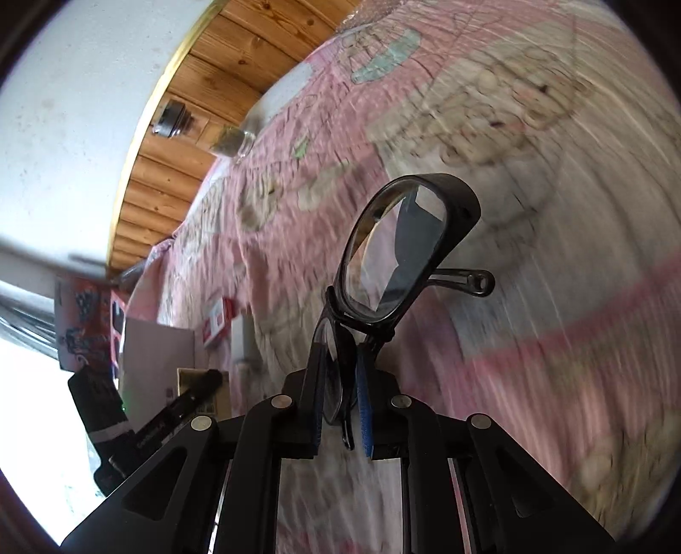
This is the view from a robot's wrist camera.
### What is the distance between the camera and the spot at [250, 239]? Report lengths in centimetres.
29.3 cm.

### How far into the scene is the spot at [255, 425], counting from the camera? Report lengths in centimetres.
6.4 cm.

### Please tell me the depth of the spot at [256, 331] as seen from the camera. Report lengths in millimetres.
224 mm.

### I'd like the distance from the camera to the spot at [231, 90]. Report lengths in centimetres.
36.6 cm.

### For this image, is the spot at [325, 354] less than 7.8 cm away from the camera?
Nope.

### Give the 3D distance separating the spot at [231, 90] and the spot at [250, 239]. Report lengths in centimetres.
33.4 cm.

